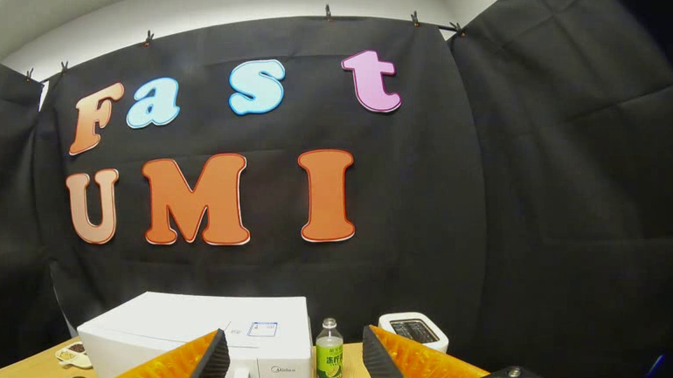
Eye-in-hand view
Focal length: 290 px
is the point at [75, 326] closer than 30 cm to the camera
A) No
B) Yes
A
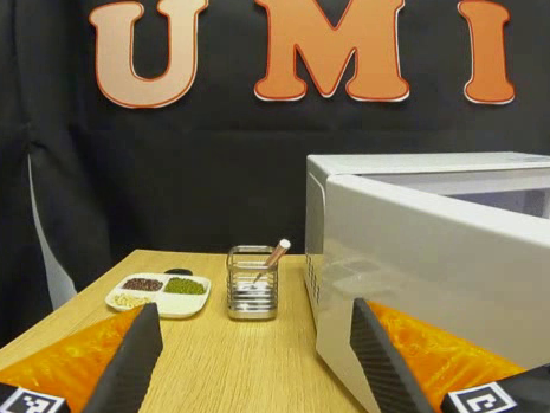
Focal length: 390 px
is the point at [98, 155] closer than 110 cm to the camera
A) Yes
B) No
A
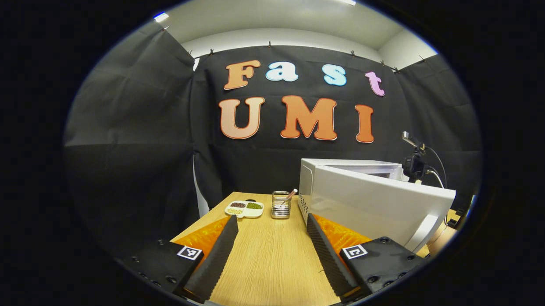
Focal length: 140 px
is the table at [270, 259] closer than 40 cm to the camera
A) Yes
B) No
A
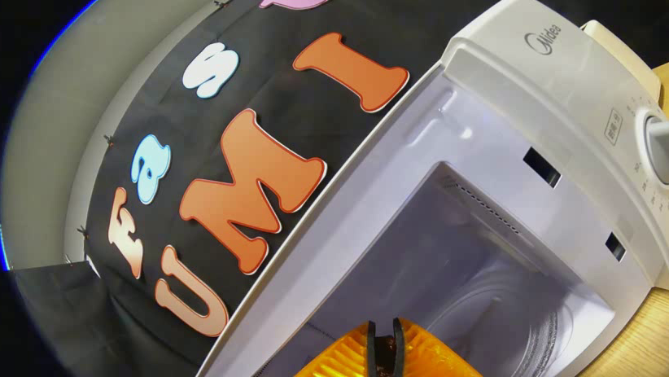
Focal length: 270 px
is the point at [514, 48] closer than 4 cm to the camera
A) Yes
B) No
B
